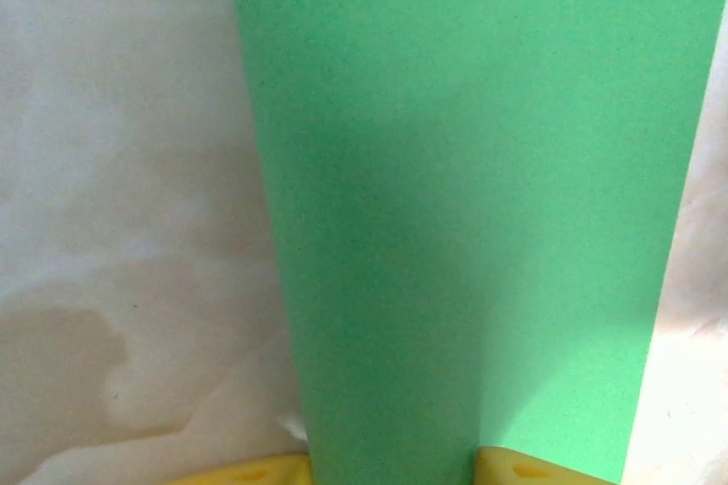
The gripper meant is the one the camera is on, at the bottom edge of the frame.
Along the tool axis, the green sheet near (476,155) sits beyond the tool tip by 0.3 in.
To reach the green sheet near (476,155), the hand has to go right.
